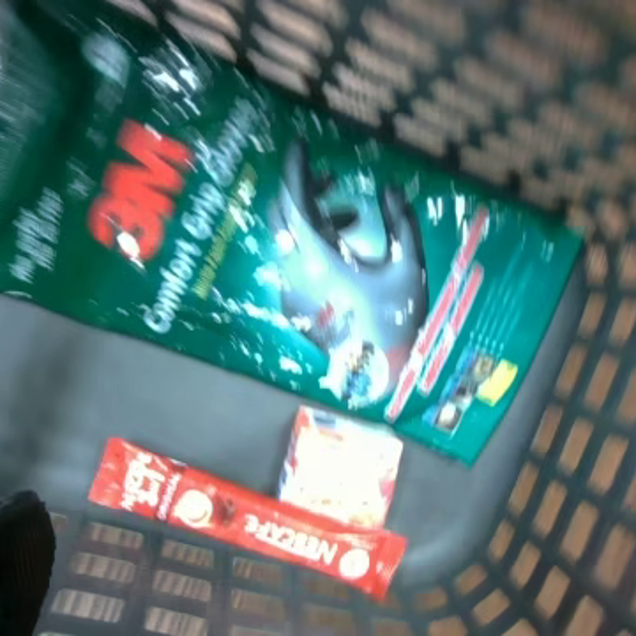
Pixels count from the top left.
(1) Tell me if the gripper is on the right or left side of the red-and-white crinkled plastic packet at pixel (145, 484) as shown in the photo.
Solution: right
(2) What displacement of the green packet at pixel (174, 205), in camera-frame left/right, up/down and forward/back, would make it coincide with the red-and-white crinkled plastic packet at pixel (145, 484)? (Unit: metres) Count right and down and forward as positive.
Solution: (-0.02, 0.14, 0.02)
